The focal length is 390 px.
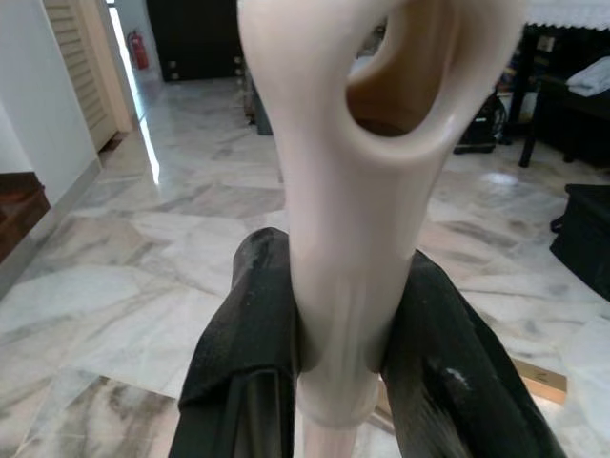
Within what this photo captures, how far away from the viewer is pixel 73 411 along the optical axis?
88.1 cm

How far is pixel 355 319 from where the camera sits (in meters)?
0.07

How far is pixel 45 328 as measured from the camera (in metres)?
1.09

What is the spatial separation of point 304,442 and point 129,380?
3.237ft

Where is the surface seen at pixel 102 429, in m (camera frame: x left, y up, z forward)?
(0.449, -0.446, 0.845)

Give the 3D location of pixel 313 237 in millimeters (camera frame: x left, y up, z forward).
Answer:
(-1, -2, 60)

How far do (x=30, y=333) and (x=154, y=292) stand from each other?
1.109ft

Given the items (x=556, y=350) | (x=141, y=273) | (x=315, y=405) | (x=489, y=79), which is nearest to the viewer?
(x=489, y=79)

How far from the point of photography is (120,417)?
0.87 metres

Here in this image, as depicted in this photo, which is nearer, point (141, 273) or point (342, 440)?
point (342, 440)

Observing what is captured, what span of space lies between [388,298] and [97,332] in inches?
47.26

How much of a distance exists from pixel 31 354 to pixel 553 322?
4.605ft

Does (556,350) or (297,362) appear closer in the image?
(297,362)

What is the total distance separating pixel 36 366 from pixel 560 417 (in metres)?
1.26

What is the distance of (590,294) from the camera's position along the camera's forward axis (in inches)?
45.05

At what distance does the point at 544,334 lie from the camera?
3.340 feet

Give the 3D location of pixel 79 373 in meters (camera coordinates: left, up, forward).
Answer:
(0.569, -0.367, 0.963)

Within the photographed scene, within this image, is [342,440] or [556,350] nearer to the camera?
[342,440]

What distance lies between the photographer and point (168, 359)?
99.1cm

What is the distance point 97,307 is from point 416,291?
4.205 ft

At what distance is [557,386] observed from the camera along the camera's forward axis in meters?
0.86

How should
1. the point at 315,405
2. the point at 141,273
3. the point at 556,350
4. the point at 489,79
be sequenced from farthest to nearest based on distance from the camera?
the point at 141,273
the point at 556,350
the point at 315,405
the point at 489,79

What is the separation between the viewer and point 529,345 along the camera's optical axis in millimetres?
990
